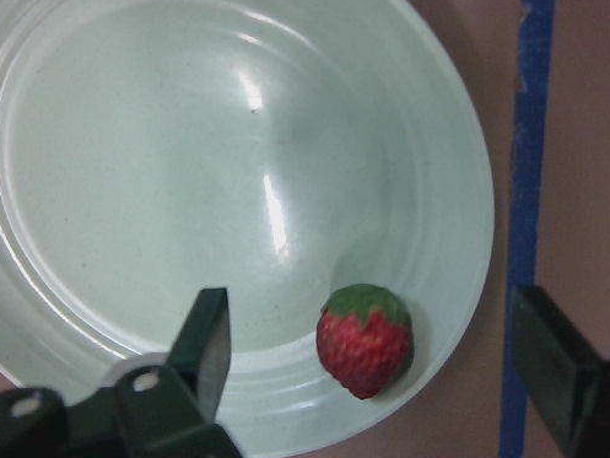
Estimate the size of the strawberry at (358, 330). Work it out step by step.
True size ≈ 3.5 cm
Opposite edges: (327, 299), (401, 373)
Size in the image = √((401 - 327)² + (373 - 299)²) = 105 px
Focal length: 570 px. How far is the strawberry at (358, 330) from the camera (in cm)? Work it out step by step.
Depth = focal length · true size / size in the image = 570 · 3.5 / 105 = 19.0 cm
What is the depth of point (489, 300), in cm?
21.0
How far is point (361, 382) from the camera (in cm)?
19.2
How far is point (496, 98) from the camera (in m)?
0.181
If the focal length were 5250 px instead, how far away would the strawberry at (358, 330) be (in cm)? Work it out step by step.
Depth = focal length · true size / size in the image = 5250 · 3.5 / 105 = 175.0 cm
